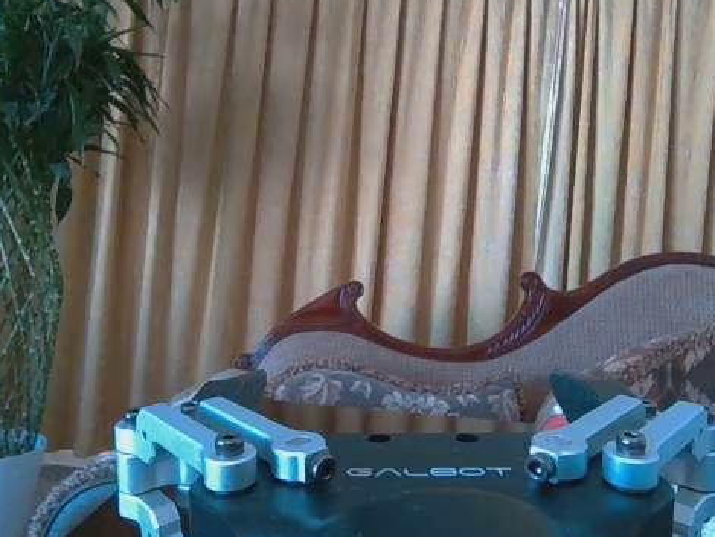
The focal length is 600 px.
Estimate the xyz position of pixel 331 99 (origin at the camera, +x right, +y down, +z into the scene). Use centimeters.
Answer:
(-10.4, -68.3, 241.7)

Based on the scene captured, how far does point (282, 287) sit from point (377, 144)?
2.276 ft

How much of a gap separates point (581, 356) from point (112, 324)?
1777mm

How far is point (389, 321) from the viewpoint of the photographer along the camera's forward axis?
94.60 inches

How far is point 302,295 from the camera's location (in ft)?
7.968

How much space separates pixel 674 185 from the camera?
241.5cm

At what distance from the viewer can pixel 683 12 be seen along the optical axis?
2396 mm

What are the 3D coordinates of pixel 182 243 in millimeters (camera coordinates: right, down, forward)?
(-706, -103, 2452)

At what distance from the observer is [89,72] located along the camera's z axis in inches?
68.46

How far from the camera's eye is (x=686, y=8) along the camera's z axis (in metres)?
2.395

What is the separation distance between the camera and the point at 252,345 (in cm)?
245.8

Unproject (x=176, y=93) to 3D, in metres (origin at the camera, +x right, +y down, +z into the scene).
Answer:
(-0.732, -0.707, 2.426)

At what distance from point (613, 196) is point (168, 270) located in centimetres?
183.8

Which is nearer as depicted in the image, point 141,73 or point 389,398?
point 389,398

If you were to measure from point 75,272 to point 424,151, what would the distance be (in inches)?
58.29

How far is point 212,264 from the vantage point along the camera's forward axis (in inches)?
97.08

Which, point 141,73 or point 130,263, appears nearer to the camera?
point 141,73

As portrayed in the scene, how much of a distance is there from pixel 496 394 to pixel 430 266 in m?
0.835

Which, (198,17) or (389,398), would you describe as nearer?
(389,398)

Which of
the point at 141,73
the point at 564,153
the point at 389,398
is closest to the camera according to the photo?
the point at 389,398

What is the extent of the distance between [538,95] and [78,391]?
7.212 feet

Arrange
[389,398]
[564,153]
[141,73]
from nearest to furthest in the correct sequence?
[389,398] → [141,73] → [564,153]

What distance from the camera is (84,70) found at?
1.732 meters
